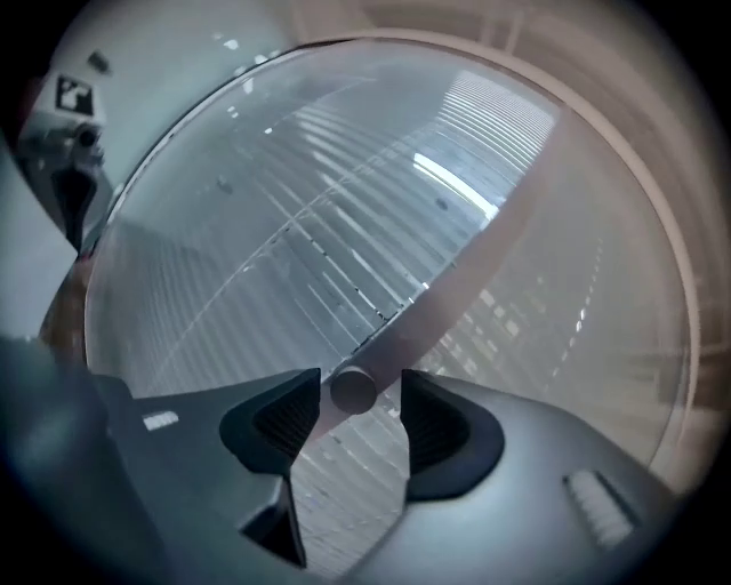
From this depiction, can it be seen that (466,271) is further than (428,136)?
No

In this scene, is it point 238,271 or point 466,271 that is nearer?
point 466,271

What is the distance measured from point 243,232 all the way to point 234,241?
0.054ft

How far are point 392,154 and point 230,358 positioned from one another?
0.309 metres

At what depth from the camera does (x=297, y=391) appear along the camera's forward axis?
0.223 feet

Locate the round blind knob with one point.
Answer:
(353, 392)

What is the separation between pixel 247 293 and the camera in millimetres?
166

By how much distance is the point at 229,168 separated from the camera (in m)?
0.219

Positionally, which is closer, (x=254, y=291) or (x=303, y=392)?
(x=303, y=392)

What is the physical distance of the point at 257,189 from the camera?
0.645ft

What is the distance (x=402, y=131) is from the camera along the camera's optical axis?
0.648 ft

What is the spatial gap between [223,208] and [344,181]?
181 mm

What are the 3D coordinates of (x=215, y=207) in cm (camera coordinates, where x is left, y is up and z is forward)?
(22.4, 12.3, 20.1)

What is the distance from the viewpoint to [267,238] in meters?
0.180

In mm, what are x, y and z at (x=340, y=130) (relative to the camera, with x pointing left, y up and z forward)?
(33, 241, 209)

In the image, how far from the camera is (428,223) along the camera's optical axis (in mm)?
162

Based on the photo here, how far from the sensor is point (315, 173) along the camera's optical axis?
0.192 metres
